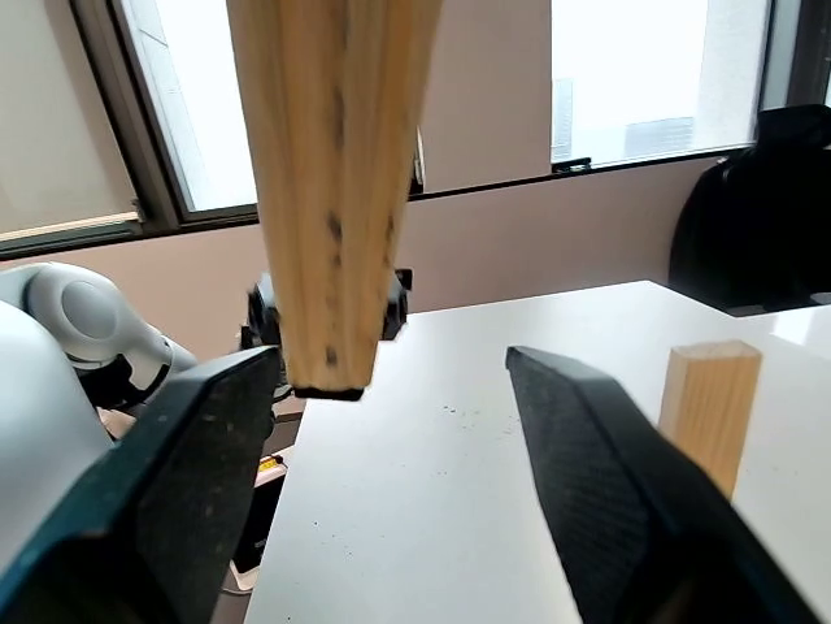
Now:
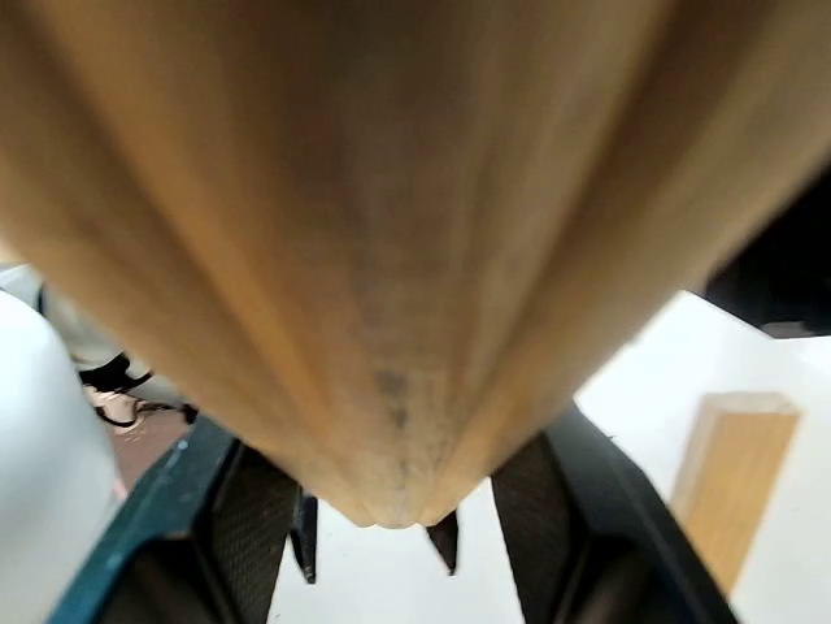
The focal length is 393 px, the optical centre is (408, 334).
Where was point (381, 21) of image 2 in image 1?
out of view
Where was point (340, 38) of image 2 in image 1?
out of view
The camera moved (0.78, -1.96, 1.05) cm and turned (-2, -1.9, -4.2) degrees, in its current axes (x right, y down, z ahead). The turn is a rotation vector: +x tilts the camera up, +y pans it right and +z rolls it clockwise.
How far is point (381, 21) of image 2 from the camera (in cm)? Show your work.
Match in image 1: out of view, so can't triangulate
Depth by eye ~ 4.0 cm
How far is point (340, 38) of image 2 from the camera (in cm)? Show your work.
Match in image 1: out of view, so can't triangulate
Depth by eye ~ 4.1 cm
